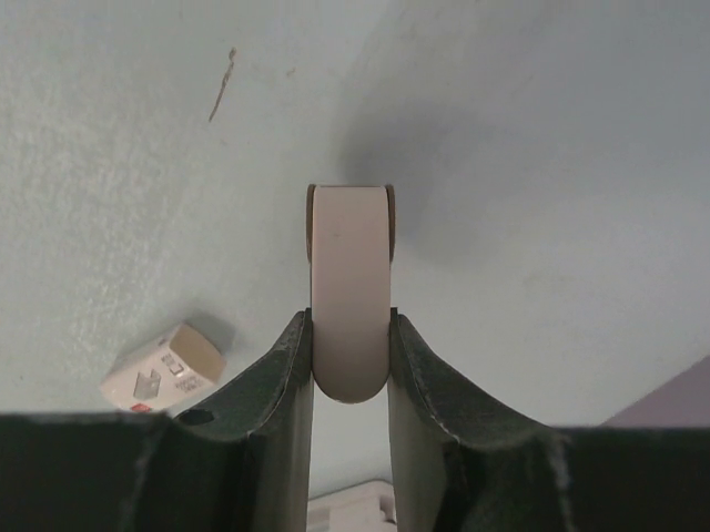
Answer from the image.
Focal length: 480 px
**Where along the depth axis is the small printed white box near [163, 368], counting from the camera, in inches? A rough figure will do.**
About 8 inches

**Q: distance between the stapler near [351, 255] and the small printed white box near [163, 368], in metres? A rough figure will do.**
About 0.13 metres

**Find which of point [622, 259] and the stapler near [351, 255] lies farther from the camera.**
Point [622, 259]

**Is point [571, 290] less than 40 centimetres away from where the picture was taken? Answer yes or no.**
Yes

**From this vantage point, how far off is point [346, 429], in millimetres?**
About 272 millimetres

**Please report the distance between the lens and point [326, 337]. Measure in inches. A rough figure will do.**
About 5 inches

